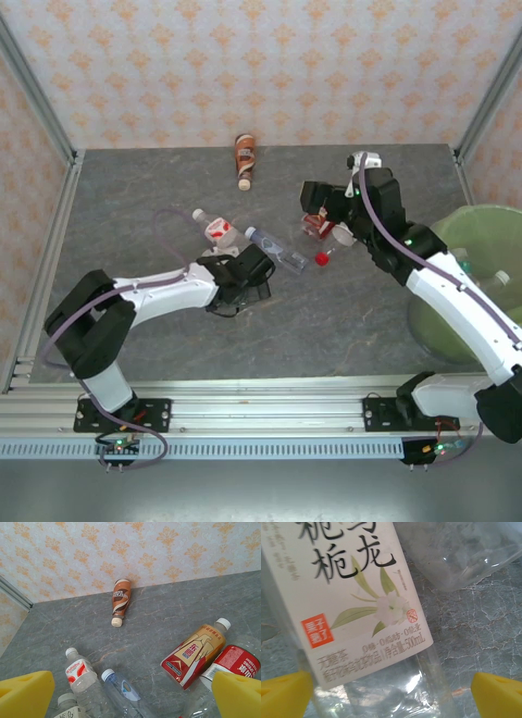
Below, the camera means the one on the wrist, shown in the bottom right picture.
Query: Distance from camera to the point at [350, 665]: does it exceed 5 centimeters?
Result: yes
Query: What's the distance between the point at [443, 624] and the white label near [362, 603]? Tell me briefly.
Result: ~8 centimeters
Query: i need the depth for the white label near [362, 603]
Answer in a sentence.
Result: The depth is 7 centimeters.
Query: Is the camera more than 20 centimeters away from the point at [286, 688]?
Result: no
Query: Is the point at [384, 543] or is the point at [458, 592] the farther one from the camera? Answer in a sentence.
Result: The point at [458, 592] lies farther out.
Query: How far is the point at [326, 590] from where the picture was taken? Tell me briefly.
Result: About 7 centimeters from the camera.
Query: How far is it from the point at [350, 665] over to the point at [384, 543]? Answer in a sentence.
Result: The distance is about 6 centimeters.
